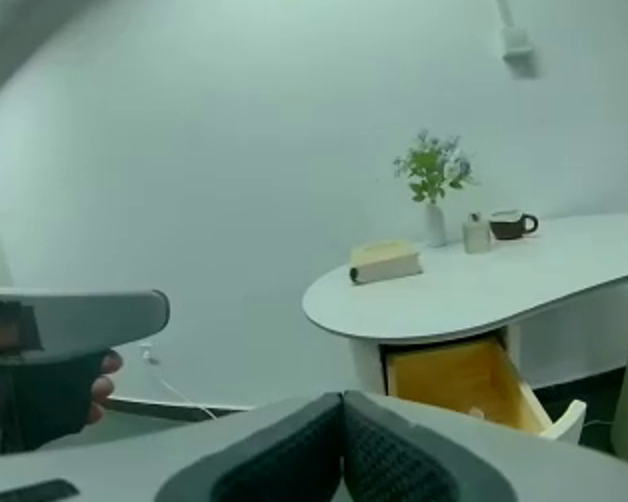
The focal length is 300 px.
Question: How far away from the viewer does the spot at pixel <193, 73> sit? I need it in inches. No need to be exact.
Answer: 40

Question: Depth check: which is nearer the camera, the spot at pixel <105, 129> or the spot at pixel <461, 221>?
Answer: spot at pixel <461, 221>

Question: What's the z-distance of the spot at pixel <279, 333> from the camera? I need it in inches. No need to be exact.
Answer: 46

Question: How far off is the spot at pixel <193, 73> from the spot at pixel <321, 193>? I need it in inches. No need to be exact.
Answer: 27

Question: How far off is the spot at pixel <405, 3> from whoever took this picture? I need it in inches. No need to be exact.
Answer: 31

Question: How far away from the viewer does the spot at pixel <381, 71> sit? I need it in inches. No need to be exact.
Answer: 34

